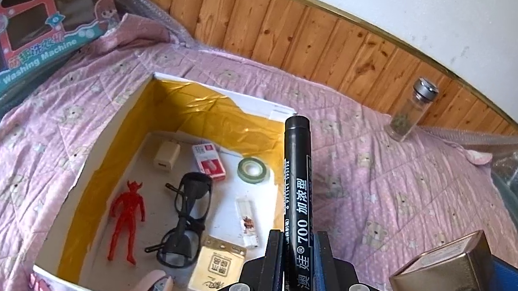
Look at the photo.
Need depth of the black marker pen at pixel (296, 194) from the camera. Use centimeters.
12.6 cm.
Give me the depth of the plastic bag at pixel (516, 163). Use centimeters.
86.9 cm.
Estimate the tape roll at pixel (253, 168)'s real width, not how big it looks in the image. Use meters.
0.051 m.
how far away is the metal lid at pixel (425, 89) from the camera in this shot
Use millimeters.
608 mm.
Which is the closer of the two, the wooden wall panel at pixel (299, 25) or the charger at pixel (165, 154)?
The charger.
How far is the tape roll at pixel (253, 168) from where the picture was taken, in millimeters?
436 mm.
